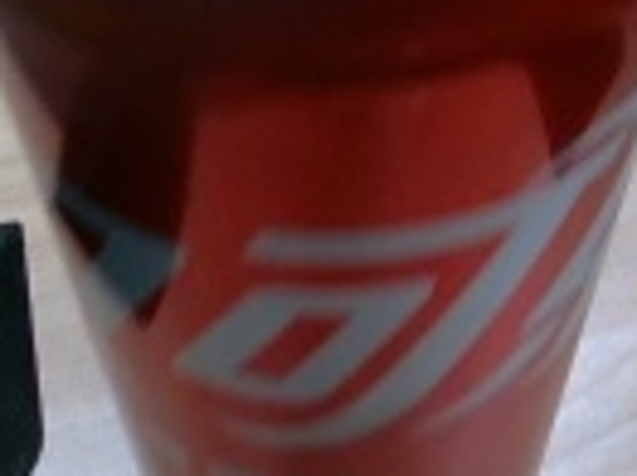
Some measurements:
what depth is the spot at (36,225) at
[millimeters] 230 millimeters
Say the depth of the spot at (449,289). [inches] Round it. 4 inches
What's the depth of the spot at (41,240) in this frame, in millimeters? 226 millimeters
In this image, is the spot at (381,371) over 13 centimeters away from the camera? No
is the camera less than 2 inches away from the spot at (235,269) No
